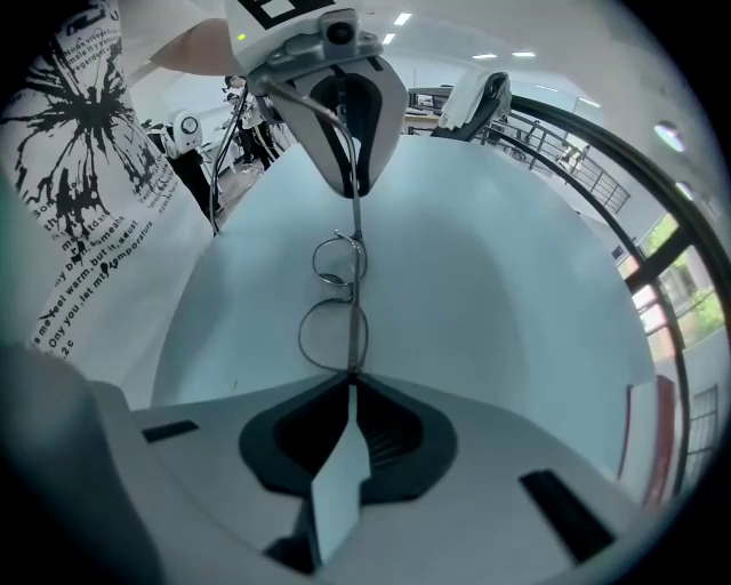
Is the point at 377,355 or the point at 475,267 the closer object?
the point at 377,355

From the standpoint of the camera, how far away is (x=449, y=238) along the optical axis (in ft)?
0.631

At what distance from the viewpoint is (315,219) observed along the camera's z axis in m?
0.221

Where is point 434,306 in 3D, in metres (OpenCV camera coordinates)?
(0.070, 0.016, 0.148)

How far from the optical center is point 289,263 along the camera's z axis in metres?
0.184

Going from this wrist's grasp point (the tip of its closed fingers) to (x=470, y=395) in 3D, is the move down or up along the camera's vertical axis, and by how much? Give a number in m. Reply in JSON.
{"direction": "down", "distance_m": 0.029}

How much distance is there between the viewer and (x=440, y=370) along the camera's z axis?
4.72 inches

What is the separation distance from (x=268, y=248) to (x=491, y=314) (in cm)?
25.7

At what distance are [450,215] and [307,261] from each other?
0.665 ft

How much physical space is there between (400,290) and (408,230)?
8.8 centimetres

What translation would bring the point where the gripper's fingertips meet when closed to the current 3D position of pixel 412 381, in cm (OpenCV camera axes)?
(4.8, 1.6, 1.1)

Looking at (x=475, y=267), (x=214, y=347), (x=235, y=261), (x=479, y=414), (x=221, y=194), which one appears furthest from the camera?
(x=221, y=194)

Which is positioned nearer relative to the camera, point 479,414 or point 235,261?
point 479,414

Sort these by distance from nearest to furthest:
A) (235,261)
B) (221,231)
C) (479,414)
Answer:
(479,414) → (235,261) → (221,231)

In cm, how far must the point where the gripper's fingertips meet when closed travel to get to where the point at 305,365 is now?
4.2

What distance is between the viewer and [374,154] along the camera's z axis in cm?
10.4

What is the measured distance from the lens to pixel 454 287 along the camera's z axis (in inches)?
6.19

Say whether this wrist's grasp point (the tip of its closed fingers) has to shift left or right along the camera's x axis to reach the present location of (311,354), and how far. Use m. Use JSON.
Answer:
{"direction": "left", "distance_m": 0.031}

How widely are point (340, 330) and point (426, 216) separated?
18.7 centimetres

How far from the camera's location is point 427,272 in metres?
0.168

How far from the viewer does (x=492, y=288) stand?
15.4 cm

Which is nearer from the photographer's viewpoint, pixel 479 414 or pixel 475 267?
pixel 479 414

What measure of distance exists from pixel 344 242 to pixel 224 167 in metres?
3.503

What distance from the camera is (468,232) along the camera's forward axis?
197 millimetres

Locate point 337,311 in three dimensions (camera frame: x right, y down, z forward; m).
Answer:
(-0.018, 0.020, 0.152)

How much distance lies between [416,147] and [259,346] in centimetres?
57.4

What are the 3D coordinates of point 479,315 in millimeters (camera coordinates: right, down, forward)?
(113, 25, 140)
